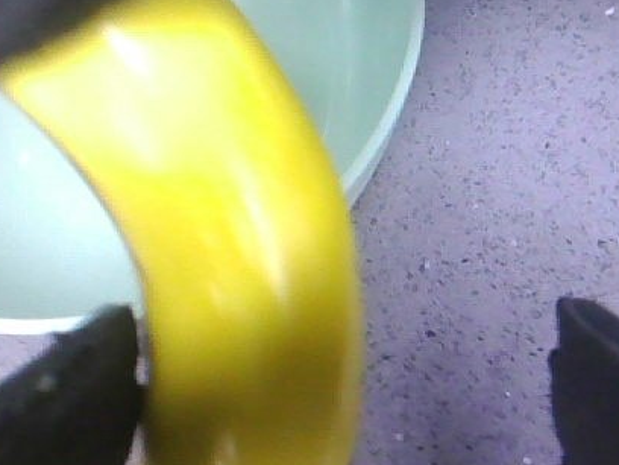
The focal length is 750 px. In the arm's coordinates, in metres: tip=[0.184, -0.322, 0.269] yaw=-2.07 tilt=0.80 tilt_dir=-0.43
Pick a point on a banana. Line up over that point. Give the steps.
Banana: at (237, 271)
Where the gripper would land: (341, 392)
Offset right in the picture: about -0.012 m
Offset up in the picture: about 0.010 m
Picture right, in the arm's axes = (cos(yaw), sin(yaw)) = (cos(-2.07), sin(-2.07)) = (-0.479, -0.878)
Picture up, in the arm's axes = (-sin(yaw), cos(yaw)) = (0.878, -0.479)
Move = offset right * picture right + offset up * picture up = -0.012 * (-0.479, -0.878) + 0.010 * (0.878, -0.479) = (0.015, 0.006) m
Goal = tip + move = (0.184, -0.322) + (0.015, 0.006) = (0.199, -0.316) m
Length of the move = sqrt(0.015^2 + 0.006^2) = 0.016 m
Already lined up (within 0.02 m)? 0.016 < 0.02, so yes
